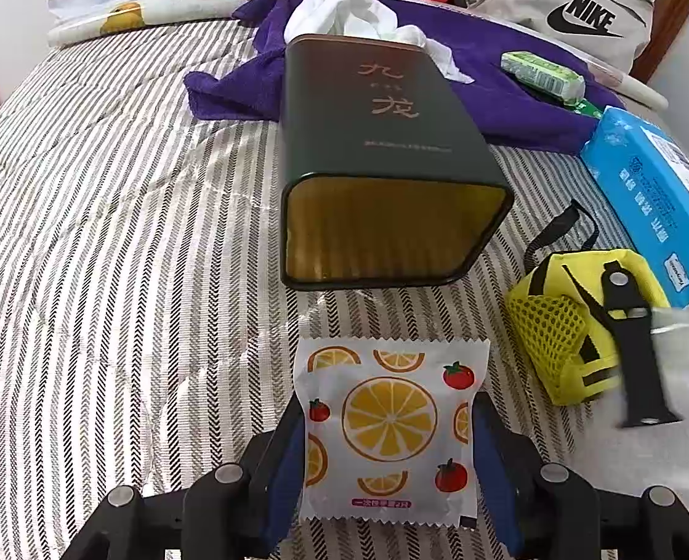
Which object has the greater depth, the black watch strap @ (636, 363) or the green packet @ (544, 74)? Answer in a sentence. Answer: Looking at the black watch strap @ (636, 363) and the green packet @ (544, 74), the one further back is the green packet.
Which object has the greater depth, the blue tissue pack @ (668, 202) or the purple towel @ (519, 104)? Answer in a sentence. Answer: Looking at the blue tissue pack @ (668, 202) and the purple towel @ (519, 104), the one further back is the purple towel.
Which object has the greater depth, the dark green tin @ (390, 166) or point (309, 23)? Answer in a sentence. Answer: Looking at the dark green tin @ (390, 166) and point (309, 23), the one further back is point (309, 23).
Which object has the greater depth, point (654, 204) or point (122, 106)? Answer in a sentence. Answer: Looking at point (654, 204) and point (122, 106), the one further back is point (122, 106).
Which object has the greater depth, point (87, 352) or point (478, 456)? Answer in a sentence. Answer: Looking at point (87, 352) and point (478, 456), the one further back is point (87, 352).
